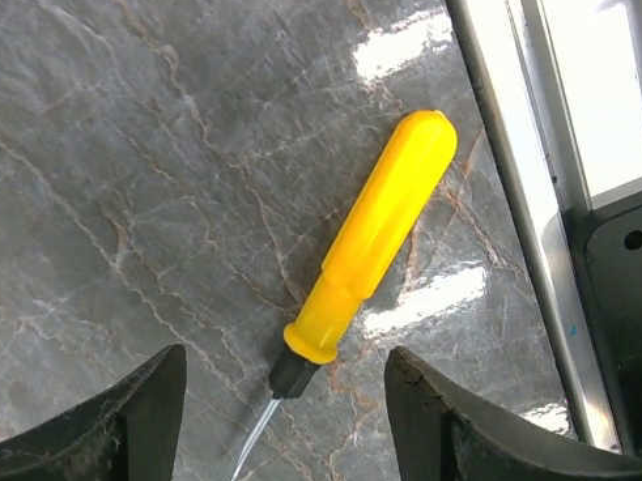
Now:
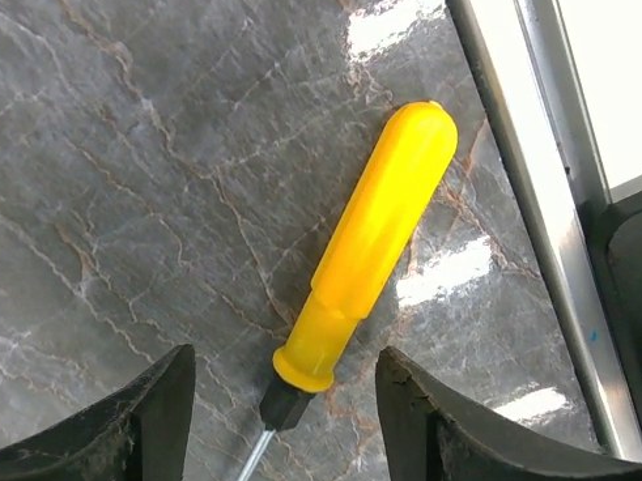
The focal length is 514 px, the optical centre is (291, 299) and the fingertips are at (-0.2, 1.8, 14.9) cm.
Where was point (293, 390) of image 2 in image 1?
[300, 360]
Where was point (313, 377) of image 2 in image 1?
[319, 349]
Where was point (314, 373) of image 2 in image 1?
[320, 346]
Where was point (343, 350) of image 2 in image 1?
[347, 328]
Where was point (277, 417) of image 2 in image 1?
[284, 386]
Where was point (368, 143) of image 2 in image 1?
[379, 144]
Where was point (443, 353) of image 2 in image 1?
[437, 338]
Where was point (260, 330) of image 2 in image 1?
[273, 307]
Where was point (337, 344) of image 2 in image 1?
[343, 320]
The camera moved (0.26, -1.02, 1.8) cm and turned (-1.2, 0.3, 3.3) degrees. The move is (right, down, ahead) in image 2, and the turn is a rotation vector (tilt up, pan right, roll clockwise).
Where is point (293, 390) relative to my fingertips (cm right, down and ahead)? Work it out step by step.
Same point in image 1: (300, 360)
Lens distortion: small
Without the rotation = (300, 360) rotated by (1.2, -0.3, -3.3) degrees = (300, 349)
Disparity in y = 349 - 390 = -41 px
Pixels from centre = 349 - 299 = 50 px
Depth = (focal length * move down - pixels from centre * move ahead) / disparity = (514 * (-1.02) - 50 * 1.8) / (-41) = (-524.28 - 90) / (-41) = -614.28 / (-41) = 15.0 cm
Right of the camera = (x - centre x) * depth / focal length = (293 - 291) * 15.0 / 514 = 0.1 cm
Down from the camera = (y - centre y) * depth / focal length = (390 - 299) * 15.0 / 514 = 2.7 cm
From the fingertips = (right, down, depth) - fingertips = (0.1, 2.7, 15.0) - (-0.2, 1.8, 14.9) = (0.3, 0.9, 0.1) cm
If I closed now, would that point be between the fingertips? yes
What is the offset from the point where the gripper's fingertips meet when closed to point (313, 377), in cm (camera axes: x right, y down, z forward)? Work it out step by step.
Same point in image 1: (319, 349)
Lens distortion: small
Without the rotation = (319, 349) rotated by (1.2, -0.3, -3.3) degrees = (319, 337)
Disparity in y = 337 - 377 = -40 px
Pixels from centre = 337 - 299 = 38 px
Depth = (focal length * move down - pixels from centre * move ahead) / disparity = (514 * (-1.02) - 38 * 1.8) / (-40) = (-524.28 - 68.4) / (-40) = -592.68 / (-40) = 14.8 cm
Right of the camera = (x - centre x) * depth / focal length = (313 - 291) * 14.8 / 514 = 0.6 cm
Down from the camera = (y - centre y) * depth / focal length = (377 - 299) * 14.8 / 514 = 2.2 cm
From the fingertips = (right, down, depth) - fingertips = (0.6, 2.2, 14.8) - (-0.2, 1.8, 14.9) = (0.8, 0.4, -0.1) cm
If I closed now, would that point be between the fingertips? yes
